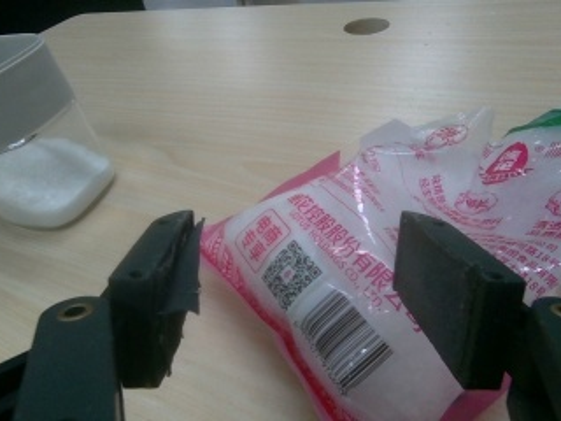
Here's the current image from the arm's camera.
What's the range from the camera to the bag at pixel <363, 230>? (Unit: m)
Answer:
0.142
